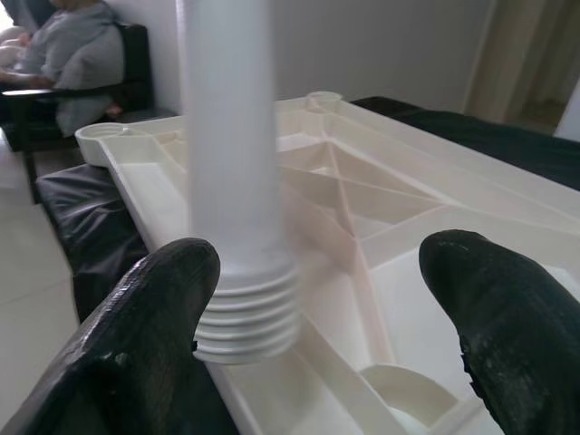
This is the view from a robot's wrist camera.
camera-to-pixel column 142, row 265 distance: 8.0 cm
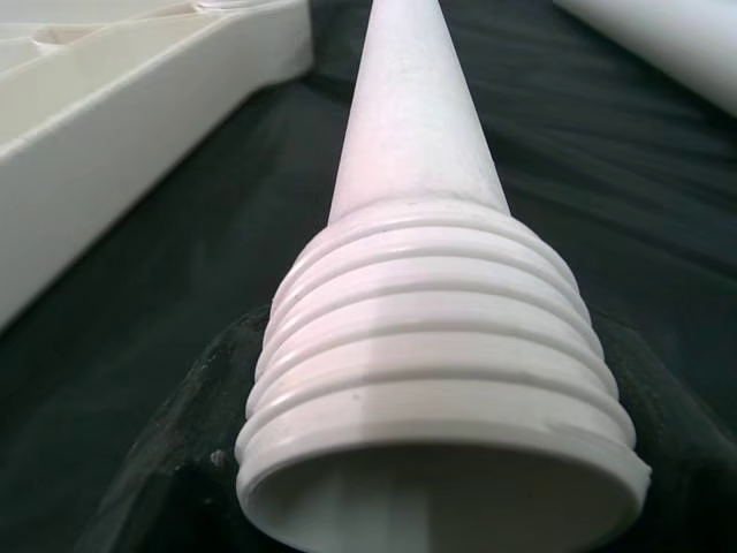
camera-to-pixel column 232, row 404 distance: 6.3 cm
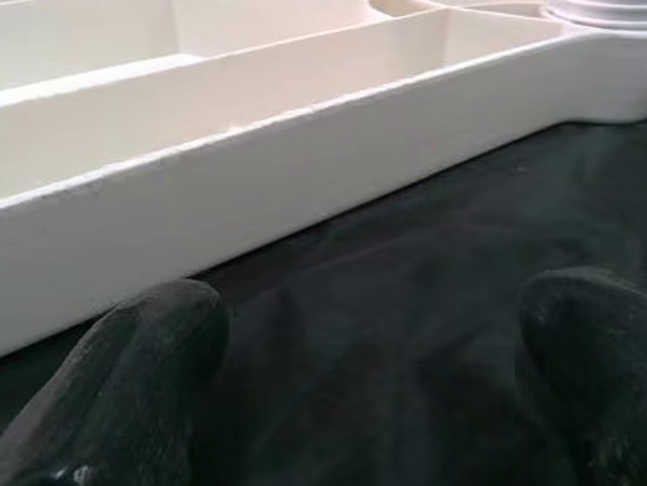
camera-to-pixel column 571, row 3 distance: 20.7 cm
